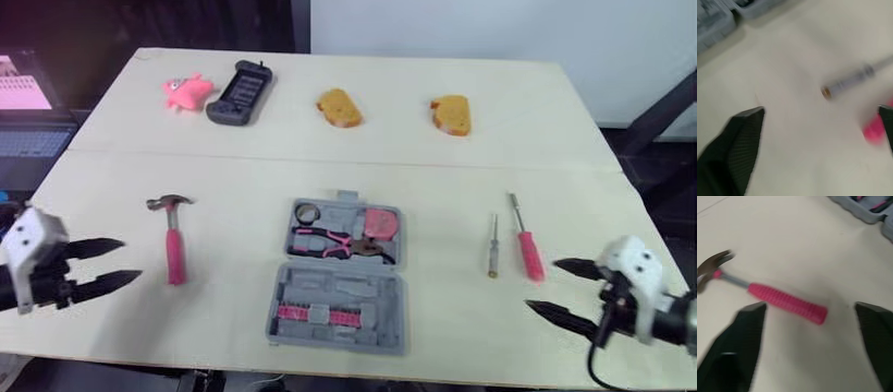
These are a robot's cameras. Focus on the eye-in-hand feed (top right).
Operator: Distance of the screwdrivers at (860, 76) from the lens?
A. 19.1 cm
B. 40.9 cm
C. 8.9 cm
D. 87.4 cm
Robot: A
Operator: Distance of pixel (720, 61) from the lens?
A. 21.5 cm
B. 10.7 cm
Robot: A
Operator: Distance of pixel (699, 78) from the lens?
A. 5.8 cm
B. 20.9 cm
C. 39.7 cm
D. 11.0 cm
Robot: B
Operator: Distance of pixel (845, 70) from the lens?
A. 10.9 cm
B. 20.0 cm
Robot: B
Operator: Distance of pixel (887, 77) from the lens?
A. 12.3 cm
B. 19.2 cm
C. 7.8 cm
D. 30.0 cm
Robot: B
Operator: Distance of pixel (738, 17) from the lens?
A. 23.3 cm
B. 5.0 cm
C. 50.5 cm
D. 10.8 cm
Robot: A
